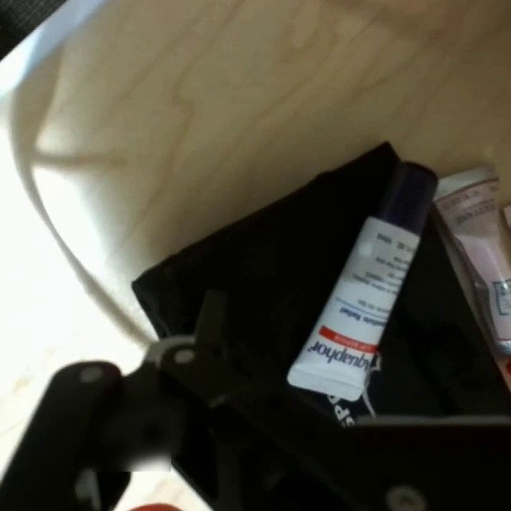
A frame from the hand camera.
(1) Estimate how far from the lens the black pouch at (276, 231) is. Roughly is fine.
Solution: 18 cm
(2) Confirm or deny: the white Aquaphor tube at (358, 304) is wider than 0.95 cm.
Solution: yes
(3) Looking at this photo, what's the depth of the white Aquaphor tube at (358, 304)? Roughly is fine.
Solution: 17 cm
